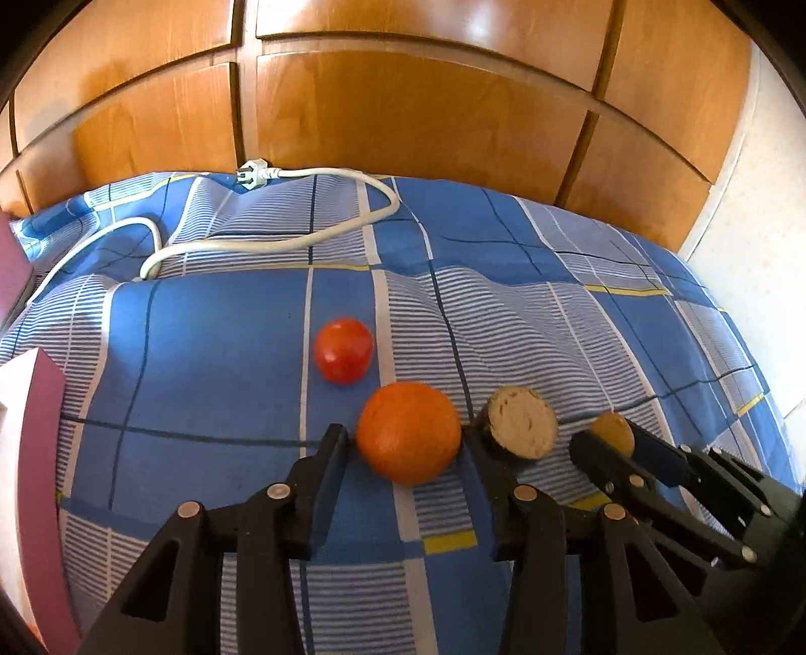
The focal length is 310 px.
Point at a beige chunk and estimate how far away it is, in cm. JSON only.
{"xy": [522, 419], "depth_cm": 11.3}
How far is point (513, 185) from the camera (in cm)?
31.8
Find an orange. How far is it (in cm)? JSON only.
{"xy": [409, 428], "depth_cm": 10.0}
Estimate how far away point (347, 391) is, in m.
0.138
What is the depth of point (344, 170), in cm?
23.3
